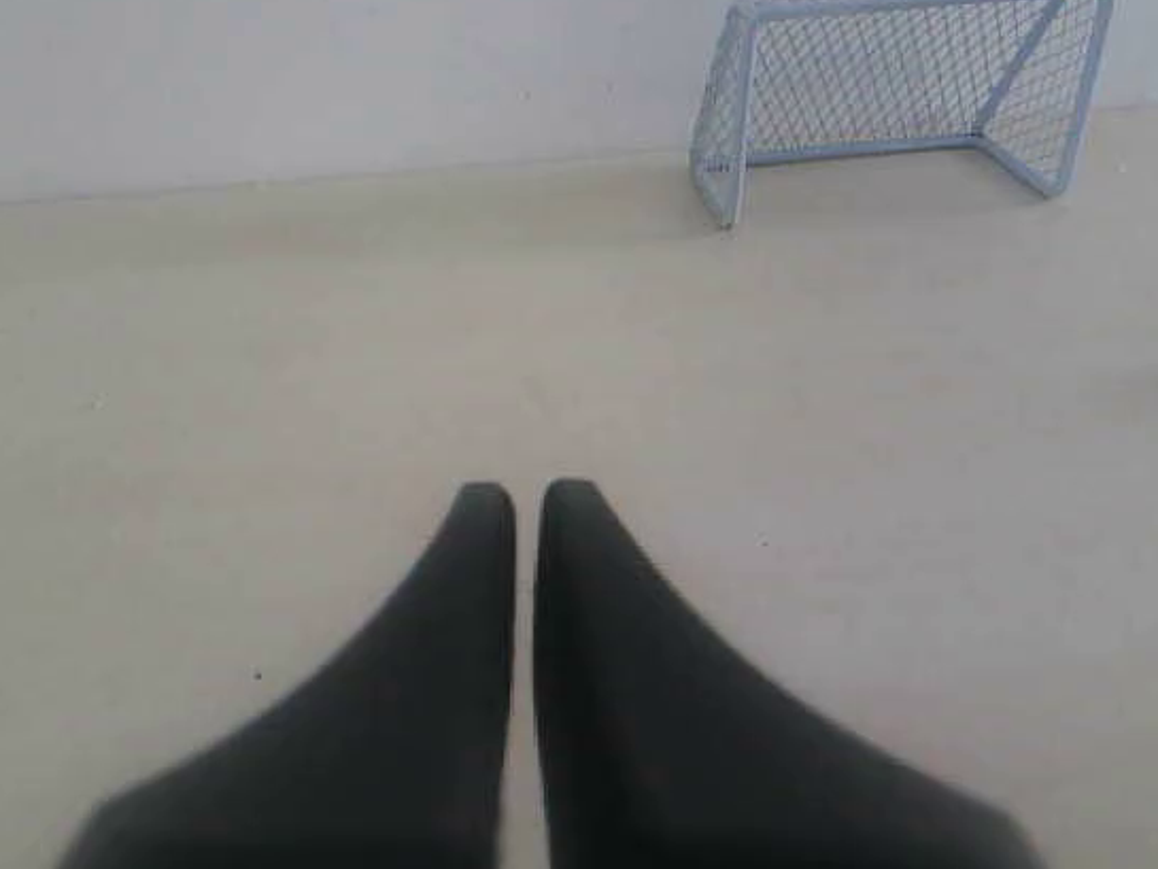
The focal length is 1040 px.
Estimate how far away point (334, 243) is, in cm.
62.0
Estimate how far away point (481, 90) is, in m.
0.680
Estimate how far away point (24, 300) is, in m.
0.580
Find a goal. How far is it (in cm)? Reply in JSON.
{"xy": [906, 69], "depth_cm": 66.3}
